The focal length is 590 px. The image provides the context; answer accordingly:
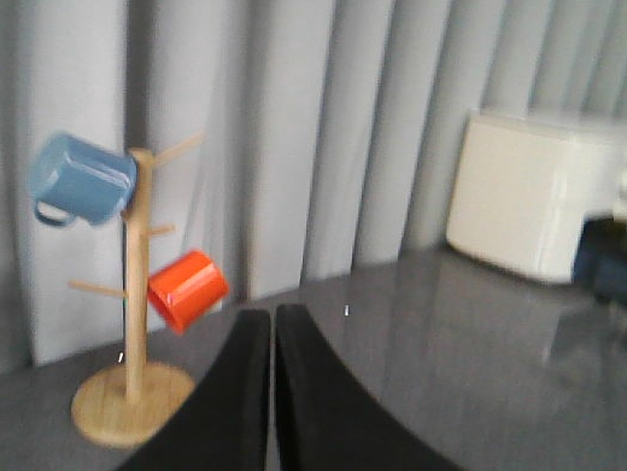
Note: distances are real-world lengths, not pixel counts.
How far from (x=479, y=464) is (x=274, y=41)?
524 millimetres

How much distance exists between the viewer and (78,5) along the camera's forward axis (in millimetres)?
567

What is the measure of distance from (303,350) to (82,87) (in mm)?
580

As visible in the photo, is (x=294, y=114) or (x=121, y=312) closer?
(x=121, y=312)

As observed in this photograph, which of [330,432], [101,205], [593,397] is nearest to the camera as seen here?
[330,432]

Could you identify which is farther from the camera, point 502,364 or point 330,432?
point 502,364

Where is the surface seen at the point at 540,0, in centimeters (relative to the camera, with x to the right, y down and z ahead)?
(37.7, -38.9, 98.1)

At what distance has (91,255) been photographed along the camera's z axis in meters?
0.667

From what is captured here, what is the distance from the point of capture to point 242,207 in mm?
782

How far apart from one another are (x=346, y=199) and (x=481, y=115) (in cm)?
29.6

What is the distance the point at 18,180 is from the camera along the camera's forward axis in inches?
23.98

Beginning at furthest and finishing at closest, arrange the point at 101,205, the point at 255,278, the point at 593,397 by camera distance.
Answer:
the point at 255,278 → the point at 593,397 → the point at 101,205

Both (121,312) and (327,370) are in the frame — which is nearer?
(327,370)

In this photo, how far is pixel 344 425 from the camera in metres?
0.075

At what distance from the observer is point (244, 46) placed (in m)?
0.694

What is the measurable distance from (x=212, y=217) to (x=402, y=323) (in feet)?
0.978

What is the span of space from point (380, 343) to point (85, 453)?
1.219ft

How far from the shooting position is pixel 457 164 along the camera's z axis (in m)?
1.043

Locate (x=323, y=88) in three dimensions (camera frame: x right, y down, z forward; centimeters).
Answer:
(1.4, -20.2, 80.6)

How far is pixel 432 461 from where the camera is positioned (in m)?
0.069

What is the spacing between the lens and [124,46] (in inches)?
24.17

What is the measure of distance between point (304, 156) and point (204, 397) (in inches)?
29.39

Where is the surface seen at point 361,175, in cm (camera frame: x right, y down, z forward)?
(7.2, -9.0, 88.8)
